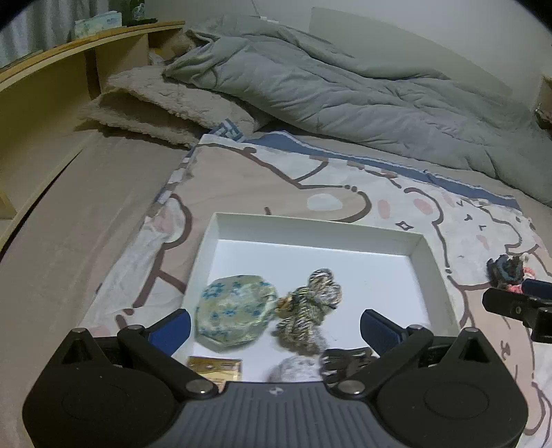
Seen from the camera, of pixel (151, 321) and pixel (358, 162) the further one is pixel (358, 162).
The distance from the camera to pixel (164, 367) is 6.8 cm.
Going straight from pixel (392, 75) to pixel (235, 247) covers 93.7 cm.
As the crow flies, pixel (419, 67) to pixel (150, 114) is 101.8 cm.
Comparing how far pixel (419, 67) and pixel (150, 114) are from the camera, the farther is pixel (419, 67).
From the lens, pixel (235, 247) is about 35.9 cm away.
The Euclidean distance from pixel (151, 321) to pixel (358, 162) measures 50.7 cm.
